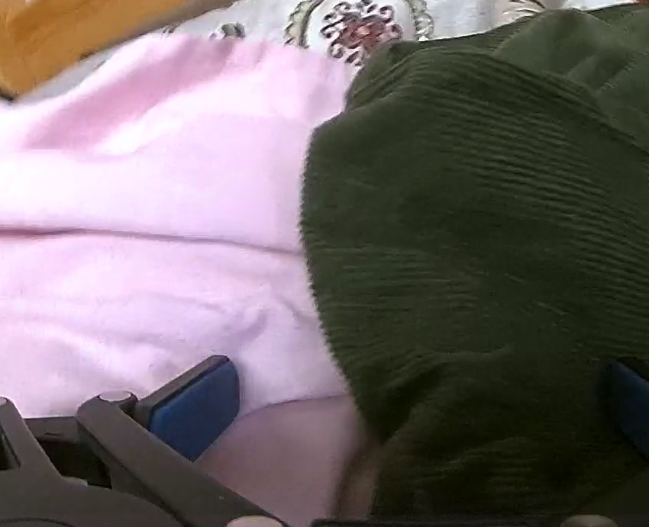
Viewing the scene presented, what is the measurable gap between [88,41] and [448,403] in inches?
13.03

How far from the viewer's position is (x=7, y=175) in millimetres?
159

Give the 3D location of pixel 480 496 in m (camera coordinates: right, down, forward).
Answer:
(0.035, 0.056, 0.123)

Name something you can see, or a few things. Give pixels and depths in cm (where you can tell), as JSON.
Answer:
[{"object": "pink sheet", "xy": [72, 223], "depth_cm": 15.6}, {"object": "dark green corduroy shirt", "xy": [645, 200]}]

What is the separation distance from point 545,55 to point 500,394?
140 mm

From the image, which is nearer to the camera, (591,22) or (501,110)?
(501,110)

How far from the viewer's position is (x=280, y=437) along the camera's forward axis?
139mm

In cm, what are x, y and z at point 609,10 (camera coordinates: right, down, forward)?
(13.2, -12.0, 22.4)

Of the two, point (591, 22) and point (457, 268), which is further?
point (591, 22)

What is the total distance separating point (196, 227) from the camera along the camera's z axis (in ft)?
0.524

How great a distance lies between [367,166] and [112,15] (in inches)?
10.34

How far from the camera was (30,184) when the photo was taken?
6.20 inches

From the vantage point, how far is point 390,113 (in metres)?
0.150

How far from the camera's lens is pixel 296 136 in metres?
0.184

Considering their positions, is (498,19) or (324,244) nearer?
(324,244)

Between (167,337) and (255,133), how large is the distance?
2.89 inches

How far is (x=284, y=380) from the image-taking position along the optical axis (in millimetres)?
147

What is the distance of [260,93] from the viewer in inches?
7.63
